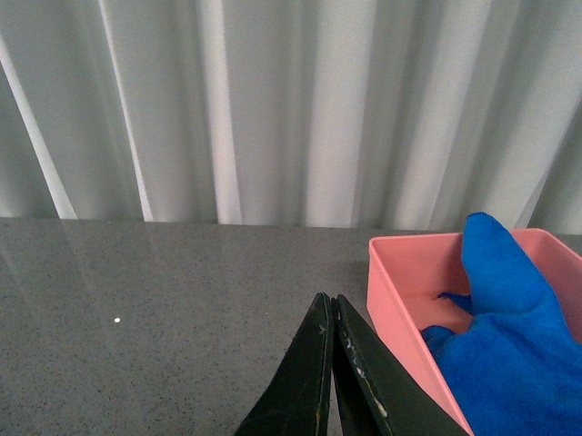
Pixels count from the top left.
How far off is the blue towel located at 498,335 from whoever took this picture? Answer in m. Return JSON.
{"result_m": 0.346}
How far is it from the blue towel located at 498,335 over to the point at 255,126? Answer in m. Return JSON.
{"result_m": 0.429}
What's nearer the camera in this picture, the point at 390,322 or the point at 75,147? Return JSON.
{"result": "point at 390,322"}
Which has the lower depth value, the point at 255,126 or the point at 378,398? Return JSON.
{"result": "point at 378,398"}
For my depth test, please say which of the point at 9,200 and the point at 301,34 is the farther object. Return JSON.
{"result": "point at 9,200"}
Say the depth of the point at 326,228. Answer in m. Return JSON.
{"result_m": 0.655}
